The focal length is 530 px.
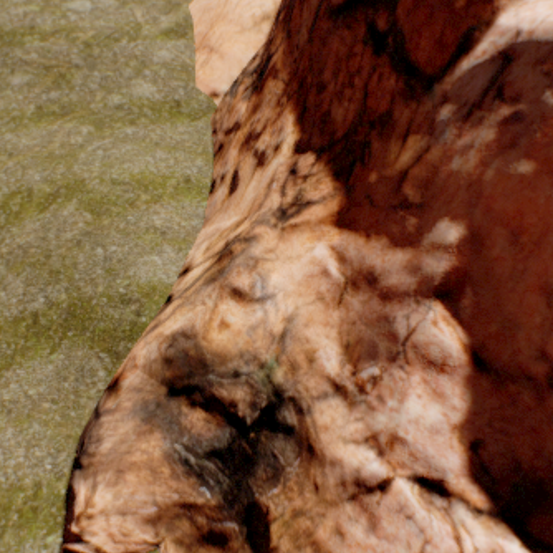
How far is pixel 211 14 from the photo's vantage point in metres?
14.8

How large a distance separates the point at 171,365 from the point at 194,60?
9.53 meters

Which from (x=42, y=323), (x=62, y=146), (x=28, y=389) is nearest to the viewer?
(x=28, y=389)

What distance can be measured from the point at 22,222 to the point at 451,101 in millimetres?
8314

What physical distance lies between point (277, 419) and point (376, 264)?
2.30 m

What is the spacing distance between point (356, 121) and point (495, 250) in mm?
2785

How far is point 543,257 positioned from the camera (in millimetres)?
4873

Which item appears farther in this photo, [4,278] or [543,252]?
[4,278]

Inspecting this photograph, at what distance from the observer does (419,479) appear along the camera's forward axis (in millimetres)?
5435

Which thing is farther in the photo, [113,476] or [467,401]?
[113,476]

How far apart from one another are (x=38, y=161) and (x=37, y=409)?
5802mm

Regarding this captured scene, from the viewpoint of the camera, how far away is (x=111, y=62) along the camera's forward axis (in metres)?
13.6

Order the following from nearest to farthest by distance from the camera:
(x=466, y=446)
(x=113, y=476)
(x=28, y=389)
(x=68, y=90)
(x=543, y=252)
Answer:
1. (x=543, y=252)
2. (x=466, y=446)
3. (x=113, y=476)
4. (x=28, y=389)
5. (x=68, y=90)

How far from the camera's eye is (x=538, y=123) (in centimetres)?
496

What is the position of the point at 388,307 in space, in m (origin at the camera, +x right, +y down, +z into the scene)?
(1.19, 0.36, 6.10)

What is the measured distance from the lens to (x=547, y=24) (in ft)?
16.6

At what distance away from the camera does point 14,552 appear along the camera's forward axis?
23.1 feet

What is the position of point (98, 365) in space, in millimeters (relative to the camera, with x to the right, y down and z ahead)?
(-3119, 1545, 8785)

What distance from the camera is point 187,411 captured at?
7.42m

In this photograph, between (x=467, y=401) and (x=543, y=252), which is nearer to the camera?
(x=543, y=252)

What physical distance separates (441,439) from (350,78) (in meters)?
4.68

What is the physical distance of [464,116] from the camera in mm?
5705

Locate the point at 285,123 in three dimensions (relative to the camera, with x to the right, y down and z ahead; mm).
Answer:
(77, -2419, 8690)
